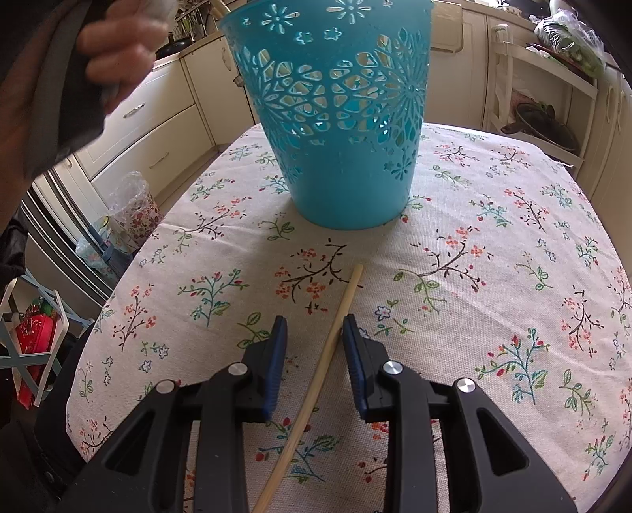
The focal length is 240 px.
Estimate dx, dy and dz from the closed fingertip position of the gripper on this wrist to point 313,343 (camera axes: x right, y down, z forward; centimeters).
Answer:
(-0.2, 0.5, -0.4)

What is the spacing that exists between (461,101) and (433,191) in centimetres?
84.8

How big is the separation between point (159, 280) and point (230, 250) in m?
0.069

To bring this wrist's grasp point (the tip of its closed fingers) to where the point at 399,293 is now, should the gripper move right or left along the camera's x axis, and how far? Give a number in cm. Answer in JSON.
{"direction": "right", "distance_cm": 4.8}

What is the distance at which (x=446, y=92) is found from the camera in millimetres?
644

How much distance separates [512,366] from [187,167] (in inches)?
60.67

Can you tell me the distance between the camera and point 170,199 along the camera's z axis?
45.02 inches

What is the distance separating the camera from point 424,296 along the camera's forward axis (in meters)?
0.131

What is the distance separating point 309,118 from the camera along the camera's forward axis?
107mm

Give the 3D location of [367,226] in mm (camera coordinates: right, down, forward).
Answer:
(37, -28, 171)

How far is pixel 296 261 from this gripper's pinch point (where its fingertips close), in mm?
53

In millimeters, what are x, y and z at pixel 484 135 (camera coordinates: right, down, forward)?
(237, -182, 245)

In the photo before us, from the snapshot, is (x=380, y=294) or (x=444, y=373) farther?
(x=380, y=294)

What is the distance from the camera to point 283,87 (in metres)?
0.095

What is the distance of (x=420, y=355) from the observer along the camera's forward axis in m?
0.109

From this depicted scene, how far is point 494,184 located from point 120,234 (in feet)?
3.781

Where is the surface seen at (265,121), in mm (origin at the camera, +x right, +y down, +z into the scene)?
(-30, -84, 123)

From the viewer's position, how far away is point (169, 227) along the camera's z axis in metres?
0.215

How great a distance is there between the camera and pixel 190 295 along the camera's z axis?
0.518 ft

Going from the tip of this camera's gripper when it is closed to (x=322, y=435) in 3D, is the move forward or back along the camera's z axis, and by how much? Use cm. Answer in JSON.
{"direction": "back", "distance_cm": 3.6}

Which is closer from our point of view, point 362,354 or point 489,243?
point 362,354

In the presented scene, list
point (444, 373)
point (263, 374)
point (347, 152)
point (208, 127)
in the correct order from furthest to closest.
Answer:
point (208, 127), point (347, 152), point (444, 373), point (263, 374)

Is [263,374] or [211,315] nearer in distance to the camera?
[263,374]

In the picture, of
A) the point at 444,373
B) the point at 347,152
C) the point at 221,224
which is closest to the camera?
the point at 444,373

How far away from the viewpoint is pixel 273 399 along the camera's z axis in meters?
0.072

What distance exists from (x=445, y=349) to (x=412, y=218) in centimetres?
10.2

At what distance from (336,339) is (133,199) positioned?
0.960 meters
